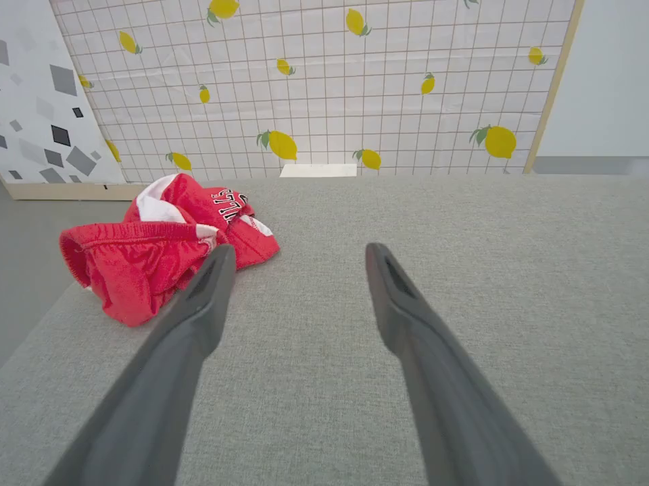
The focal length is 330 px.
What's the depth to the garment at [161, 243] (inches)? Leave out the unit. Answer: 10.8
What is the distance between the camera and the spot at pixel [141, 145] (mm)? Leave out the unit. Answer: 994
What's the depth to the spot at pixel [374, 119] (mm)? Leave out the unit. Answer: 900
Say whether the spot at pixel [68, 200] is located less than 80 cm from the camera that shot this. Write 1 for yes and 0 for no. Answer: 0
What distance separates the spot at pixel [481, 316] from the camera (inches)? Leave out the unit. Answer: 10.5
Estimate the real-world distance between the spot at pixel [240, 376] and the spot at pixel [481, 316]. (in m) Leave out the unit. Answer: 0.187
